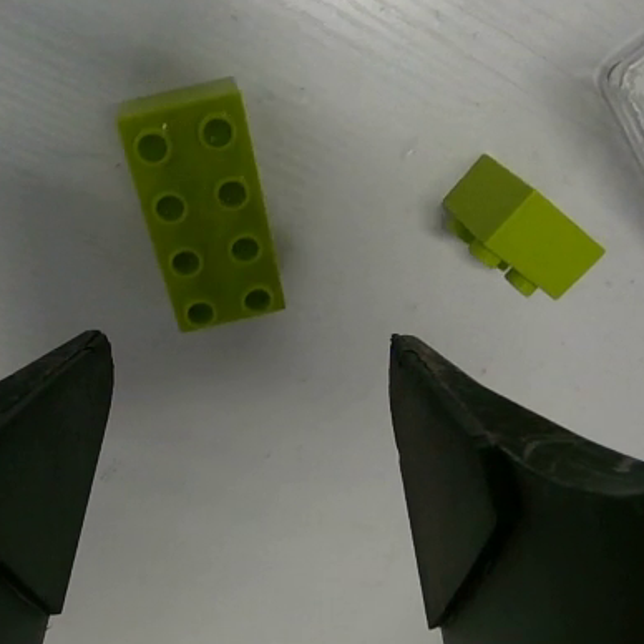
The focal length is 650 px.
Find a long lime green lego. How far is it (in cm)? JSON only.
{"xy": [203, 203], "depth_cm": 16.8}
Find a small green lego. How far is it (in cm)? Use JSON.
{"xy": [520, 226], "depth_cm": 17.0}
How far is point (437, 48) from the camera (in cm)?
17.7
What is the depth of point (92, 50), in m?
0.166
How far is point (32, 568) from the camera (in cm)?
10.3
